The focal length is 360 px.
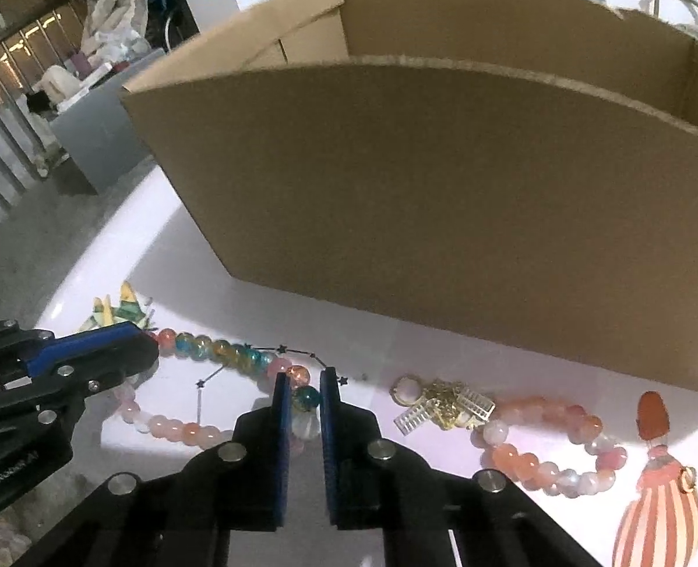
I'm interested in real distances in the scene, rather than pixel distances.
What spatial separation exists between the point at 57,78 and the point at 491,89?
189.4 centimetres

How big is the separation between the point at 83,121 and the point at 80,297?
1293mm

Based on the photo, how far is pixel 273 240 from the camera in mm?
137

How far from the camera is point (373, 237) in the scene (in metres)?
0.113

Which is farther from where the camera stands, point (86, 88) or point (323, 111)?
point (86, 88)

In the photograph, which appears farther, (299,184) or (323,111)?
(299,184)

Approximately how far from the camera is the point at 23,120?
1.374 metres

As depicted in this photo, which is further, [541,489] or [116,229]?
[116,229]

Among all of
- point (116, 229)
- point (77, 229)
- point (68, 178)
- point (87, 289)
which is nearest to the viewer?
point (87, 289)

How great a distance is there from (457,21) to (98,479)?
366mm

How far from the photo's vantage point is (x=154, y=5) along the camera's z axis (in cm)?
123.9

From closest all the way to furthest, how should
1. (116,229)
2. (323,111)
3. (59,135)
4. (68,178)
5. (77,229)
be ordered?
(323,111) → (116,229) → (59,135) → (77,229) → (68,178)

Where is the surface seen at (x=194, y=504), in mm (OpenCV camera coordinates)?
(-31, 46, 59)

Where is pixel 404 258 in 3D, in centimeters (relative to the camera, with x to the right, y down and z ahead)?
(1.8, -0.8, 11.8)

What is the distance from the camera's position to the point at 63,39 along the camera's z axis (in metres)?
1.375

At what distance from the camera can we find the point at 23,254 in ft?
3.698

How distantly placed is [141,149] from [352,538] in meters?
1.583

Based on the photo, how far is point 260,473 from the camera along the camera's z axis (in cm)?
7.3

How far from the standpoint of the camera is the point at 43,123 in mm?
1378

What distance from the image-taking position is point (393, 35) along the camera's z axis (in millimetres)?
232

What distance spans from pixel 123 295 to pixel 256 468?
0.170m

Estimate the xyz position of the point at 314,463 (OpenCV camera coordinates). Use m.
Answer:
(-0.012, 0.070, 0.126)

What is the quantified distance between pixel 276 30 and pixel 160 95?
11.7 centimetres
